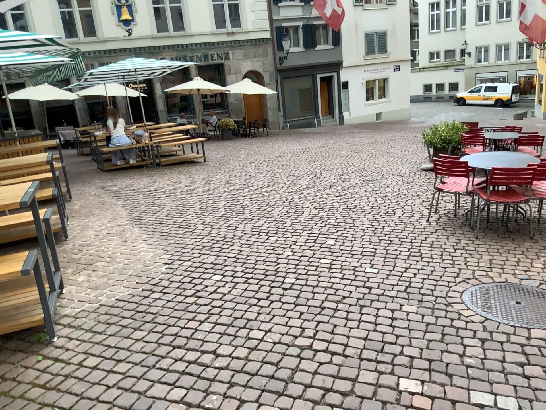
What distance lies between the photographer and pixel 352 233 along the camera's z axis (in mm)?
4910

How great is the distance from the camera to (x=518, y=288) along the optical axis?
11.4 feet

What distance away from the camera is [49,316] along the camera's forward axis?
3020 mm

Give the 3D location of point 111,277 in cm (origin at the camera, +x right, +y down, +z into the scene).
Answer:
(-136, 62, 391)

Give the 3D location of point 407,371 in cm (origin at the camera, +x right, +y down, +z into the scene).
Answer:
(75, 90, 245)

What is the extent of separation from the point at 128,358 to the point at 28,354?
68 centimetres

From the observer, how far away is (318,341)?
2.77m

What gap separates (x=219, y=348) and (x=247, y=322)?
13.7 inches

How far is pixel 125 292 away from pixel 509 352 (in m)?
2.71

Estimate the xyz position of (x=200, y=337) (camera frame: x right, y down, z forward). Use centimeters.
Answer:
(-43, 83, 286)

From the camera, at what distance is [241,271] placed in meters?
3.94

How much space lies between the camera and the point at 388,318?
3033 mm

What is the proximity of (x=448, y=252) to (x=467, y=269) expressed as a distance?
428 millimetres

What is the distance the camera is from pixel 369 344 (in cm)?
273

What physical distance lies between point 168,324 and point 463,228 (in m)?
3.41

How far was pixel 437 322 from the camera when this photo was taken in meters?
2.95

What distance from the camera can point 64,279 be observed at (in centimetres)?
385
